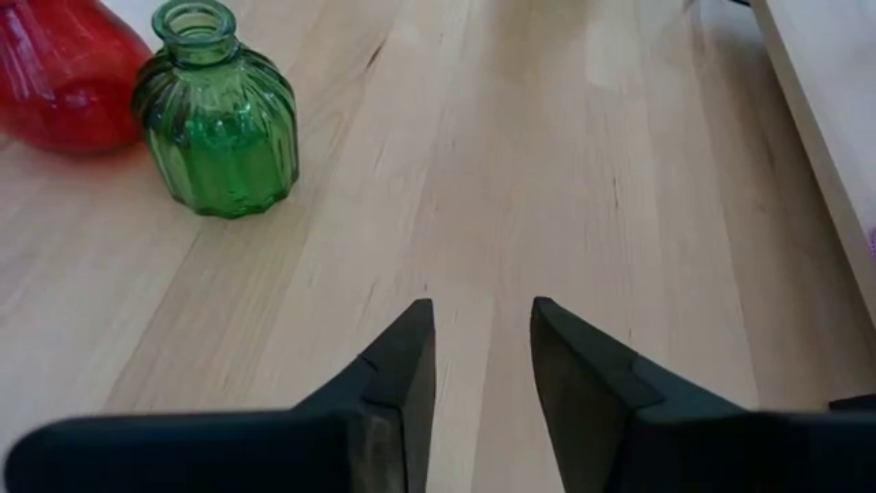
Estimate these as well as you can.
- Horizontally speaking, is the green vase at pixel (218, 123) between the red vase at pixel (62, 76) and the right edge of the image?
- yes
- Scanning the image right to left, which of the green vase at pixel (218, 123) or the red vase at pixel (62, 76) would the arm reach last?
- the red vase
